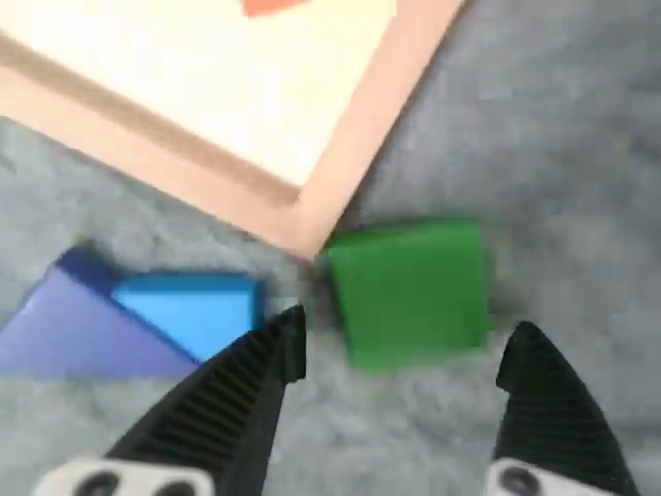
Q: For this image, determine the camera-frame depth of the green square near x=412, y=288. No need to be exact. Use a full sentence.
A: Measured from the camera, the green square near x=412, y=288 is 0.11 m away.
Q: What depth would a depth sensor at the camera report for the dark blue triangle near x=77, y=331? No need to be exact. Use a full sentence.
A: The picture puts the dark blue triangle near x=77, y=331 at a depth of 0.12 m.
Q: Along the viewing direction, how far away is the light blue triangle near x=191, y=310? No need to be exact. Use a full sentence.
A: The distance between the camera and the light blue triangle near x=191, y=310 comes out to 0.11 m.
